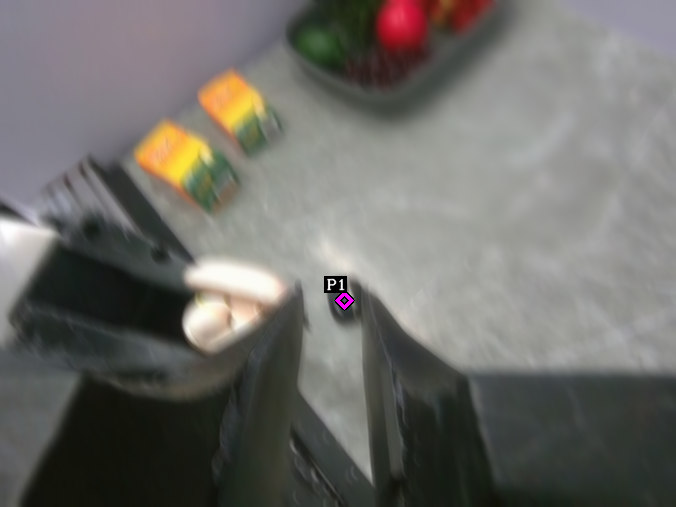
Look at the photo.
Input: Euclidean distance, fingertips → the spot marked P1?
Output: roughly 35 centimeters
